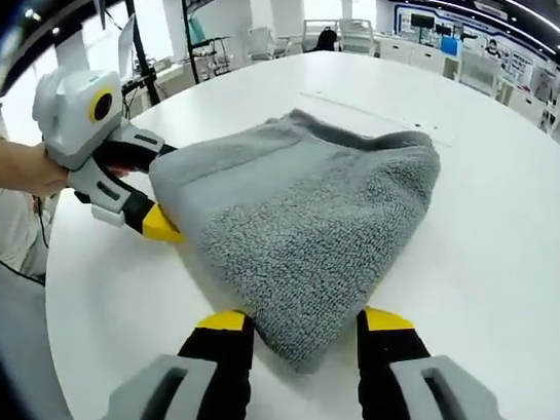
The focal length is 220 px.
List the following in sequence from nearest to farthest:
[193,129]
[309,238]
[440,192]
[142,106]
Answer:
1. [309,238]
2. [440,192]
3. [193,129]
4. [142,106]

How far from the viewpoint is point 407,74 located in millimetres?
494

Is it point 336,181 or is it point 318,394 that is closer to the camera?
point 318,394

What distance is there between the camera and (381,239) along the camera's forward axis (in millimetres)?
98

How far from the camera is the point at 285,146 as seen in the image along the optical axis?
18.5 cm

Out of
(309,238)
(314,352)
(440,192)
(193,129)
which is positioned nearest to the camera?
(314,352)

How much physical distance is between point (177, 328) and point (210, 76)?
8.214ft

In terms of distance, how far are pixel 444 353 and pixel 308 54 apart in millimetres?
1040

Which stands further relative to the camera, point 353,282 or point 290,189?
point 290,189

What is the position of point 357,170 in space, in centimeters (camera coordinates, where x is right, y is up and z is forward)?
(5.2, 2.7, 14.0)

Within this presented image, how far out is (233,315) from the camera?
0.093 m

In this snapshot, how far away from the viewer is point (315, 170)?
6.00 inches

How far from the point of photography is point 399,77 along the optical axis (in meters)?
0.460

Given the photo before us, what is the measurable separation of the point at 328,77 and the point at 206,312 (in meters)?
0.543

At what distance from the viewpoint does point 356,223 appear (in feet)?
0.344

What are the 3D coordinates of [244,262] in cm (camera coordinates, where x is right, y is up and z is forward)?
(-1.8, -2.6, 10.5)

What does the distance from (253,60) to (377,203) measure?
334.1cm

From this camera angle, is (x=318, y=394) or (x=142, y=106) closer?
(x=318, y=394)

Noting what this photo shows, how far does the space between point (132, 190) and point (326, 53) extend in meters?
0.970

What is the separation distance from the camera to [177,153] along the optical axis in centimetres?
17.2

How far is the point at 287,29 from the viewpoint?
10.255ft

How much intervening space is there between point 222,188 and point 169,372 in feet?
0.390

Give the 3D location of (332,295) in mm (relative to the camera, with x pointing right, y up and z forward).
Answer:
(22, -37, 87)
